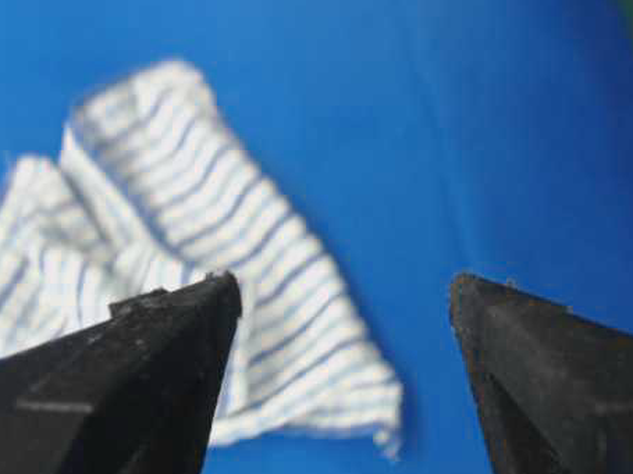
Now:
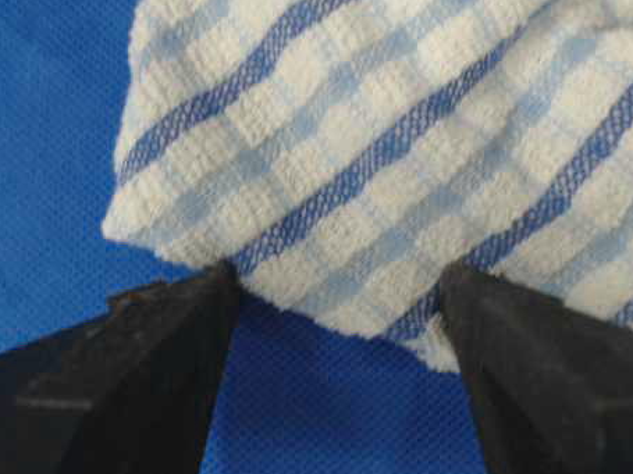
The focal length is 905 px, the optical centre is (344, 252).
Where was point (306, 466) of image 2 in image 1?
out of view
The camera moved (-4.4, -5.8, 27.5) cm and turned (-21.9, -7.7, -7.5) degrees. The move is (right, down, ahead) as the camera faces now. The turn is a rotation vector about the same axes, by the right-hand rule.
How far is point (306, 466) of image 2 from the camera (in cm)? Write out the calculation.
Match in image 1: out of view, so can't triangulate
Estimated depth ≈ 16.6 cm
